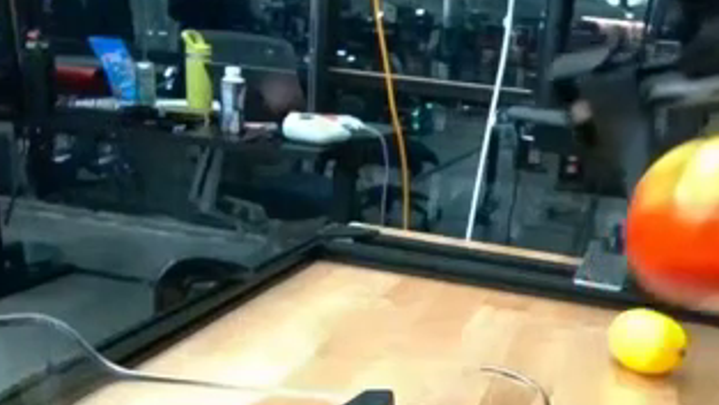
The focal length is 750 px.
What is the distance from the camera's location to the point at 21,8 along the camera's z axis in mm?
2386

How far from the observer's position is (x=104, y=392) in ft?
1.672

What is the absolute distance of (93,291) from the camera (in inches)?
126.95

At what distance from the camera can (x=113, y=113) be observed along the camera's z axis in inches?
94.90

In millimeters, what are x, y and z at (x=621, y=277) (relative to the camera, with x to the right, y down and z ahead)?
(270, 75, 733)

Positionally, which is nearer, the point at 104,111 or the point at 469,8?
the point at 104,111

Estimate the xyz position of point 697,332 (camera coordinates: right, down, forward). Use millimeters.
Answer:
(315, 119, 645)

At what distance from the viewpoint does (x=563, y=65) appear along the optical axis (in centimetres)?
36.4

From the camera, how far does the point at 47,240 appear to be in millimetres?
3792

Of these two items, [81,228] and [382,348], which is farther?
[81,228]

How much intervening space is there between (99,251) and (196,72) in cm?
149.1

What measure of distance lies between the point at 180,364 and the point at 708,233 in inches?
16.06

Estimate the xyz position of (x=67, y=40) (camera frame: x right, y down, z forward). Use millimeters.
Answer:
(-898, -500, 2649)

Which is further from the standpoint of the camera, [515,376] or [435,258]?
[435,258]

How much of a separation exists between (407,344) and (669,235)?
0.367 m

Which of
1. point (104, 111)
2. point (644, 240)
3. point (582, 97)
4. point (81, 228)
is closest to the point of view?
point (644, 240)

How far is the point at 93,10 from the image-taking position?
3364 mm

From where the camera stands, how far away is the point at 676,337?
54.1 centimetres

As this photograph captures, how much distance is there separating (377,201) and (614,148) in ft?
7.876

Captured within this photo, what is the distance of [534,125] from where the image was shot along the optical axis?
121.4 cm

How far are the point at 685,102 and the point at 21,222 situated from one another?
4067 millimetres

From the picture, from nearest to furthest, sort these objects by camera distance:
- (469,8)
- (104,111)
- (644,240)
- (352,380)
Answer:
(644,240)
(352,380)
(104,111)
(469,8)

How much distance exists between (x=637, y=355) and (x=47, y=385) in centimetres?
40.9
